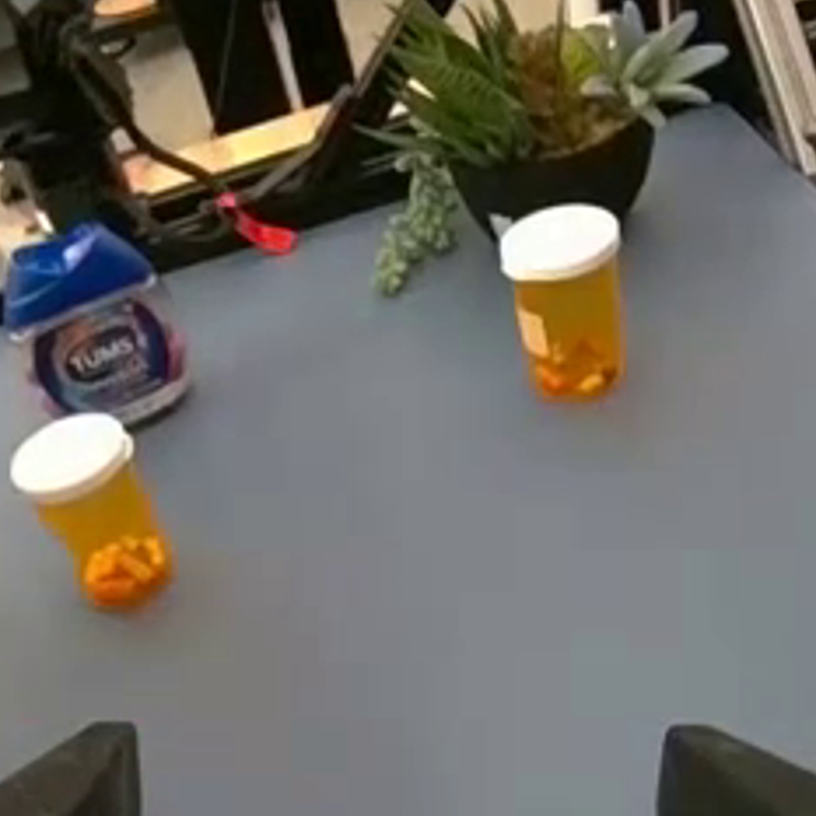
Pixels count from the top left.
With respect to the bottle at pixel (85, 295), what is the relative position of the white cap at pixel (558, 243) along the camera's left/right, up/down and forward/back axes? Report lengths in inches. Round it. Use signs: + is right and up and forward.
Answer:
[+8, +0, -2]
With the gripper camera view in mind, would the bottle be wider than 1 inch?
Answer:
Yes.
